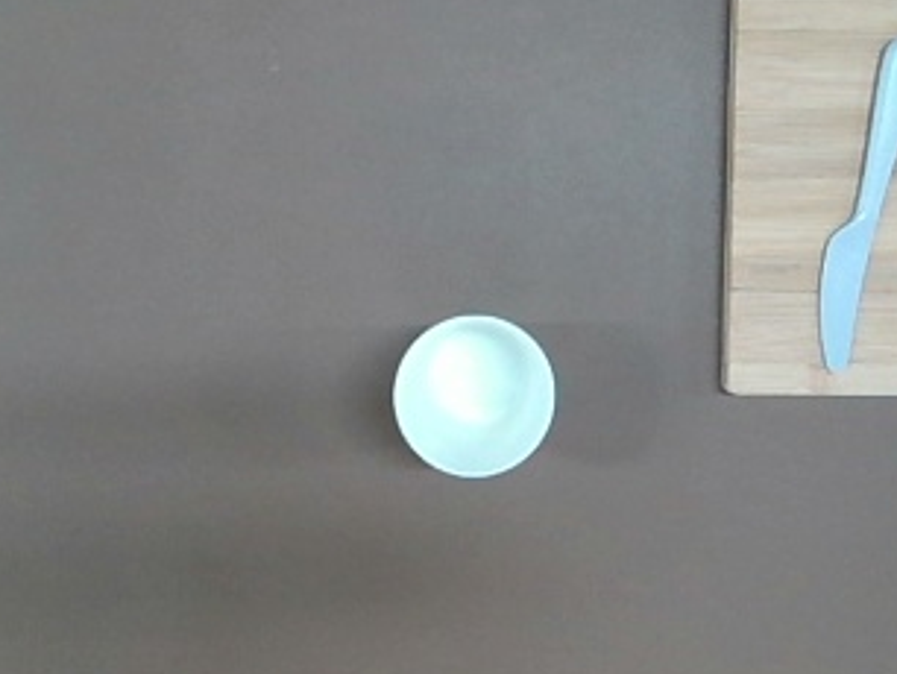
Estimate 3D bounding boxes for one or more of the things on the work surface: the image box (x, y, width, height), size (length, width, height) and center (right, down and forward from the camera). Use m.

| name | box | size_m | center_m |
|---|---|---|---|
| white cup | [393, 316, 161, 162] | [0.076, 0.072, 0.069] | [0.014, 0.026, 0.580] |

